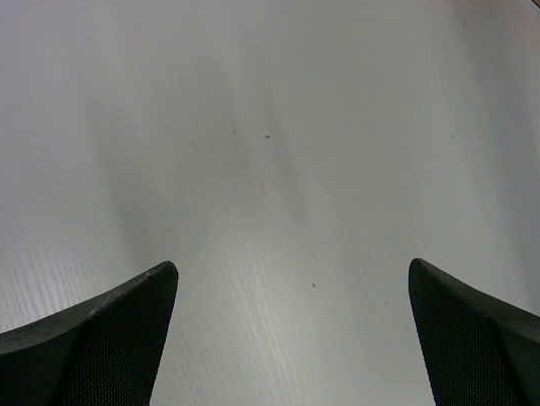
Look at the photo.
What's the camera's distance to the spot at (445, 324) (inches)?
4.2 in.
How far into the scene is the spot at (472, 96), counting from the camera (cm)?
43.9 cm.
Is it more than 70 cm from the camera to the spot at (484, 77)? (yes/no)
No.
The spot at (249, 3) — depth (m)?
0.355 m.
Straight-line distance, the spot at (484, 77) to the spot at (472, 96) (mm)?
33 mm.
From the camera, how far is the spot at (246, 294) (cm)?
33.1 cm.
